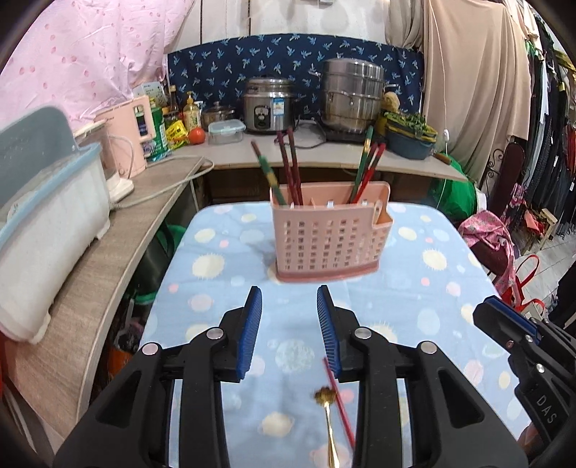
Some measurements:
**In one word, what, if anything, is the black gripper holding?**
Nothing

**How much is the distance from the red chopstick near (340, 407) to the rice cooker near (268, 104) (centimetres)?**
about 97.2 cm

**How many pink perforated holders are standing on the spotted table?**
There is one pink perforated holder on the table.

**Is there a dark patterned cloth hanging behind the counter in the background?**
Yes, a dark patterned cloth hangs behind the counter.

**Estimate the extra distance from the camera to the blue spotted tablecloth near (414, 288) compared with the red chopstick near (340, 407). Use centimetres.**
about 13.5 cm

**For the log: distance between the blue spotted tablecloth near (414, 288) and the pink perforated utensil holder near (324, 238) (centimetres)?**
about 19.8 cm

